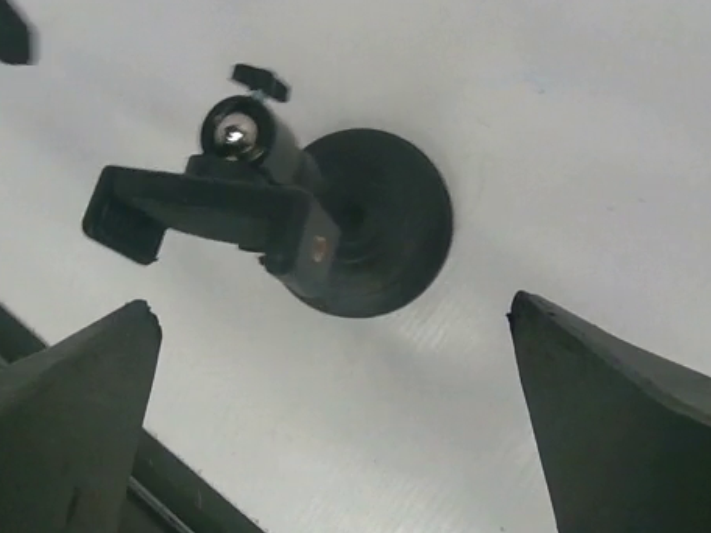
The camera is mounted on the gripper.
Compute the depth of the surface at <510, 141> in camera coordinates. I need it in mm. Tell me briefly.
Roughly 348 mm.

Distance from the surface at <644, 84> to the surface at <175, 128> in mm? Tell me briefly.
approx 288 mm

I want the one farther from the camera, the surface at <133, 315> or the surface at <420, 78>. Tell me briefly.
The surface at <420, 78> is deeper.

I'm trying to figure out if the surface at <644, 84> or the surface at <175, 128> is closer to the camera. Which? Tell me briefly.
The nearer one is the surface at <644, 84>.

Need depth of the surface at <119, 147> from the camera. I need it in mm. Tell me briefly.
Maybe 406 mm.

